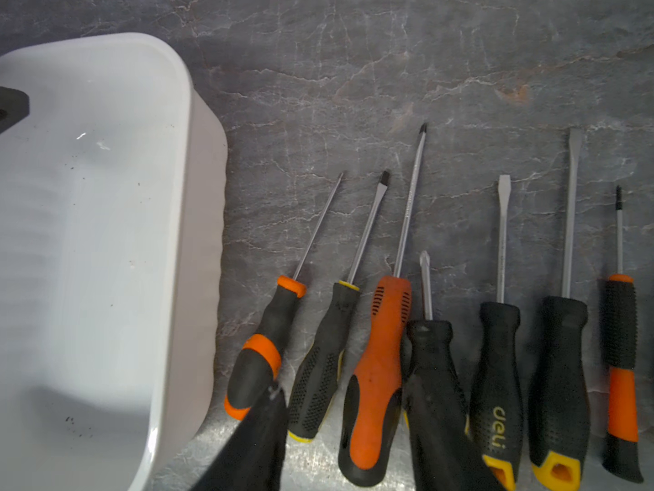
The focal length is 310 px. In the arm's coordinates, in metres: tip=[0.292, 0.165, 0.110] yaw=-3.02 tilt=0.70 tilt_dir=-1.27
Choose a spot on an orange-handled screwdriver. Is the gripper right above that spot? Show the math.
Orange-handled screwdriver: at (381, 363)
Where the gripper would land: (366, 359)
Gap right in the image ~ 0.008 m
Gap up in the image ~ -0.001 m
Image right, in the arm's axes = (cos(yaw), sin(yaw)) = (cos(-3.02), sin(-3.02)) = (-0.993, -0.121)
Image up, in the arm's axes = (-sin(yaw), cos(yaw)) = (0.121, -0.993)
Move = gap right * image right + gap up * image up = 0.008 * (-0.993, -0.121) + (-0.001) * (0.121, -0.993) = (-0.008, 0.000) m
Goal = tip + move = (0.292, 0.165) + (-0.008, 0.000) = (0.284, 0.165) m
Distance to move = sqrt((-0.008)**2 + 0.000**2) = 0.008 m
Lined up (within 0.02 m)? 0.008 < 0.02, so yes
